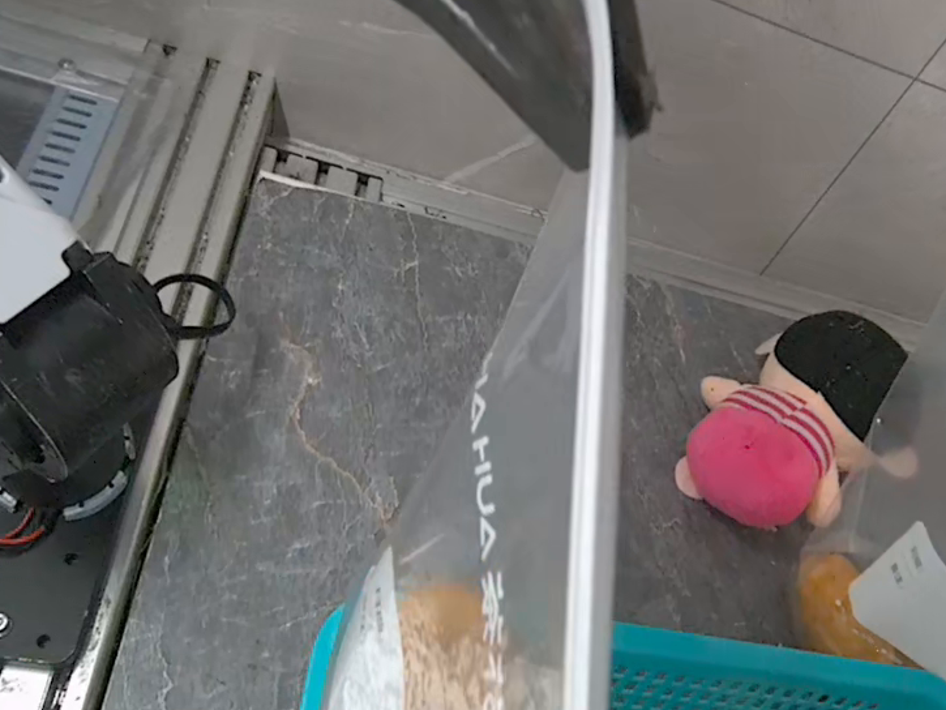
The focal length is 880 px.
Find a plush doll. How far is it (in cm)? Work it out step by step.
Pixel: (775, 444)
Endpoints: (750, 526), (824, 312)
Apparent size = √((824 - 750)² + (526 - 312)²) = 226 px
True size ≈ 15.9 cm
Depth = focal length × true size / apparent size = 880 × 15.9 / 226 = 61.9 cm
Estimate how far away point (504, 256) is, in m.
0.647
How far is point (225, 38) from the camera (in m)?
0.628
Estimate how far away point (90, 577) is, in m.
0.441
